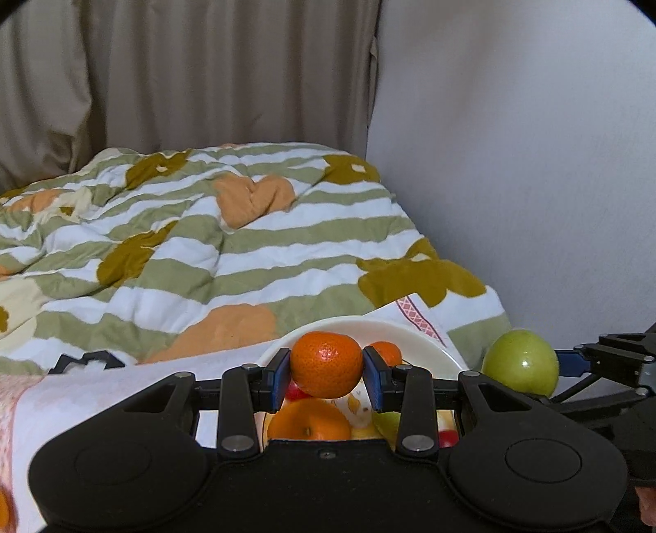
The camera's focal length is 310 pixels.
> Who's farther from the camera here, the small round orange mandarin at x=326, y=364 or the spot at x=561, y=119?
the spot at x=561, y=119
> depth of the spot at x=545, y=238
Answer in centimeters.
54.5cm
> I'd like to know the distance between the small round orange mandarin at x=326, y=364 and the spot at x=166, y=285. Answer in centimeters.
45.6cm
